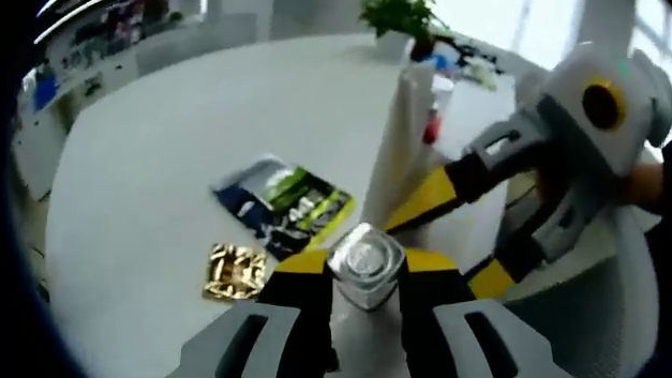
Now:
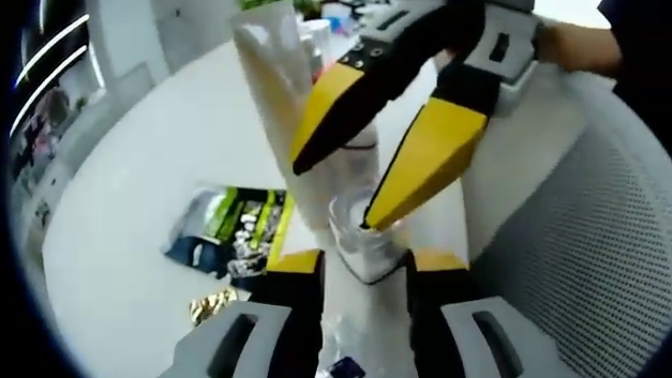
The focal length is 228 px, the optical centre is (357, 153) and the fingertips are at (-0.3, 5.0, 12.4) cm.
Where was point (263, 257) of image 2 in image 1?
[305, 239]
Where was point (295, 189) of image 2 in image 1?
[359, 199]
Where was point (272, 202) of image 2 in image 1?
[334, 200]
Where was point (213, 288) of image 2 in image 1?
[247, 242]
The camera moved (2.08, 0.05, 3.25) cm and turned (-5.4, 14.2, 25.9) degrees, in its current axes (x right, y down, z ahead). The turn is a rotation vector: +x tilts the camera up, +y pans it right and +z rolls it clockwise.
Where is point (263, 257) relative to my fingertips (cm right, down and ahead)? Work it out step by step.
Match in image 1: (305, 239)
Lens distortion: too large to triangulate
Depth by eye ≈ 18.1 cm
Right of the camera ≈ -8.7 cm
Down from the camera ≈ 9.6 cm
Offset = (right, down, depth) − fingertips = (-8.7, 9.6, 18.1) − (-0.3, 5.0, 12.4) = (-8.4, 4.6, 5.7) cm
Is that point where the fingertips would close? no
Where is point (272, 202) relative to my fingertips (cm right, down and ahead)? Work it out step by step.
Match in image 1: (334, 200)
Lens distortion: too large to triangulate
Depth by eye ≈ 22.8 cm
Right of the camera ≈ -9.1 cm
Down from the camera ≈ 5.3 cm
Offset = (right, down, depth) − fingertips = (-9.1, 5.3, 22.8) − (-0.3, 5.0, 12.4) = (-8.8, 0.3, 10.4) cm
Is that point where the fingertips would close? no
